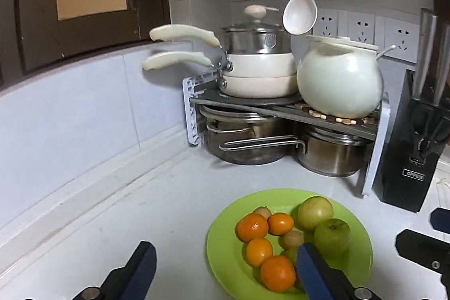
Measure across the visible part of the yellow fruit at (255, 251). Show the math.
Real span ≈ 3.5 cm
Opposite edges: (246, 260), (268, 241)
Span in the image = √((268 - 246)² + (260 - 241)²) = 29 px
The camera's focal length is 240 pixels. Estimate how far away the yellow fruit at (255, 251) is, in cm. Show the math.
Distance from the camera = focal length × real span / span in the image = 240 × 3.5 / 29 = 29.0 cm
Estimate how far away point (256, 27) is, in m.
0.384
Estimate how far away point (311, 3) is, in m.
0.345
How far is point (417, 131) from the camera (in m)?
0.282
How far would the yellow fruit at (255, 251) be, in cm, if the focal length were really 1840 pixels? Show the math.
Distance from the camera = focal length × real span / span in the image = 1840 × 3.5 / 29 = 222.1 cm
